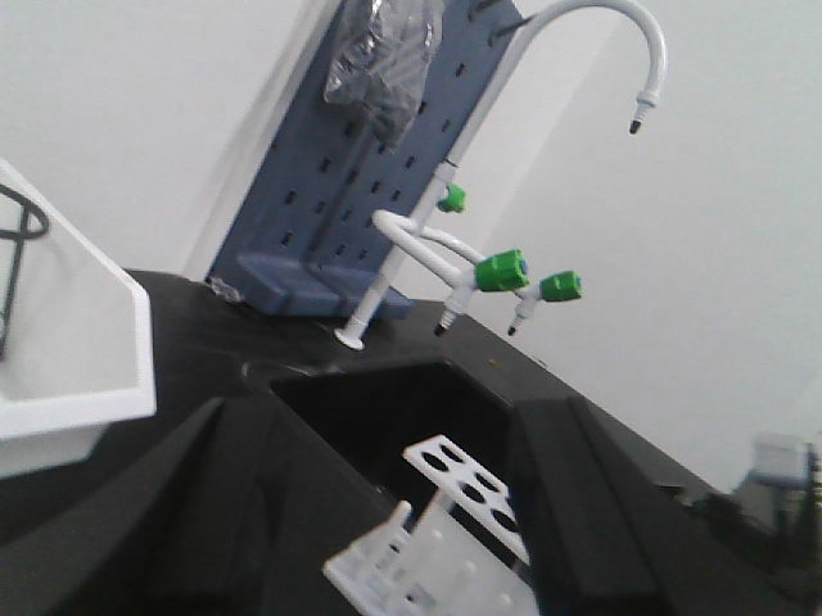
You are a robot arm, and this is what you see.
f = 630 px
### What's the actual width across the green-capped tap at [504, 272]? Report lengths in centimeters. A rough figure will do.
4 centimeters

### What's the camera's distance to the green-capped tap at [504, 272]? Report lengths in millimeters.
653 millimeters

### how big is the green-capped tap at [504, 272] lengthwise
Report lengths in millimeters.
57 millimeters

